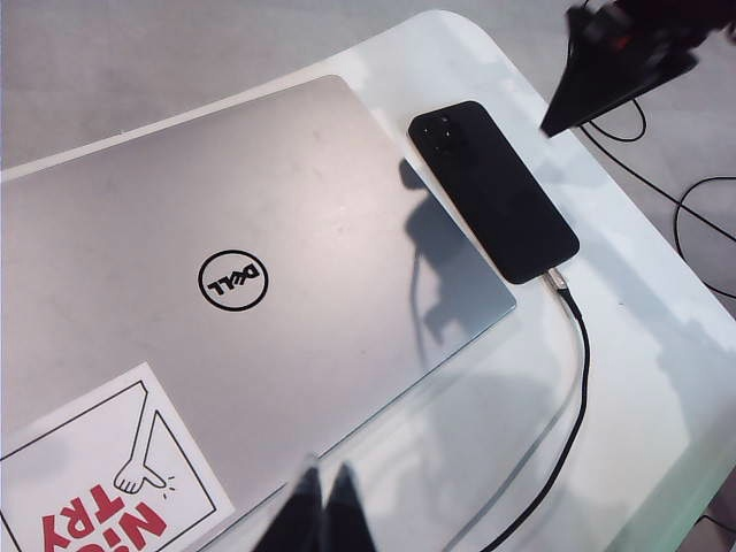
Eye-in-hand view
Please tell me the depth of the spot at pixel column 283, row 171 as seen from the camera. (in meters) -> The camera sees the spot at pixel column 283, row 171 at a depth of 0.356 meters.
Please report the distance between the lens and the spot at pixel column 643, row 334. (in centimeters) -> Along the camera's viewing axis, the spot at pixel column 643, row 334 is 42.1 centimeters out.
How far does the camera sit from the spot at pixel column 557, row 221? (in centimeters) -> The distance between the lens and the spot at pixel column 557, row 221 is 43.0 centimeters.
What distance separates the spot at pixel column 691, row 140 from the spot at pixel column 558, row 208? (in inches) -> The distance from the spot at pixel column 691, row 140 to the spot at pixel column 558, row 208 is 57.4 inches.
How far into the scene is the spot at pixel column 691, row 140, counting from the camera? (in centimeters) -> The distance from the camera to the spot at pixel column 691, row 140 is 161.2 centimeters.
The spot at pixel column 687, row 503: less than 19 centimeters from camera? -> Nope
